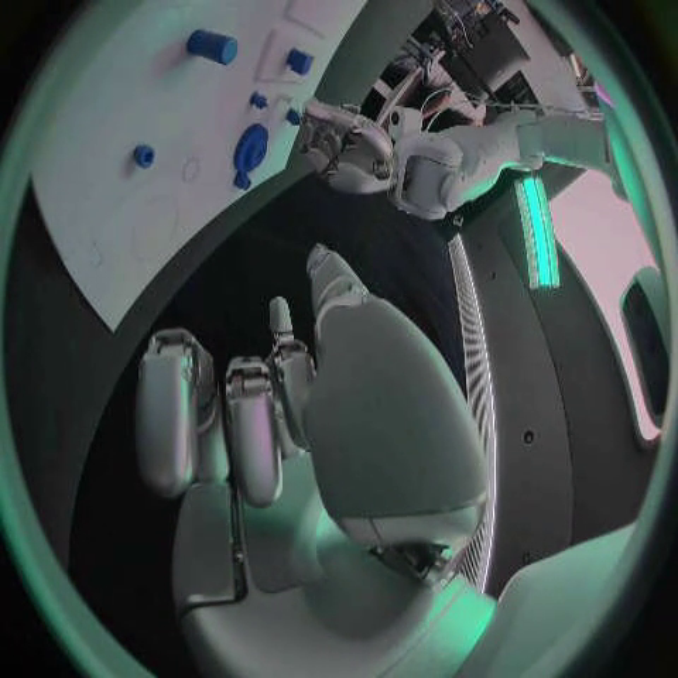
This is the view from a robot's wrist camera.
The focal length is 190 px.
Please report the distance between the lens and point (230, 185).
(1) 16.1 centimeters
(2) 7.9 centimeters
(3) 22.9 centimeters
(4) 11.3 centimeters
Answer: (3)
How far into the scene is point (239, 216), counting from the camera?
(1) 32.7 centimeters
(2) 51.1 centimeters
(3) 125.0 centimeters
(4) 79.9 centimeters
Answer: (1)
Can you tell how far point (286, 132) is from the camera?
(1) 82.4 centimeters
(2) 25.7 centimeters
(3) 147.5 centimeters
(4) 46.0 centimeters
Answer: (2)
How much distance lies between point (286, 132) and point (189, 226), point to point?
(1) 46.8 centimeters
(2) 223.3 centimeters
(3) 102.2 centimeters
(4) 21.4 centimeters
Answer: (4)
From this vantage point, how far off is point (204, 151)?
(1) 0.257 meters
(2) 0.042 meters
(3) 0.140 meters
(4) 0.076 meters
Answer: (3)
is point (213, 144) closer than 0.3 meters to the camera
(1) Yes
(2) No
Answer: (1)
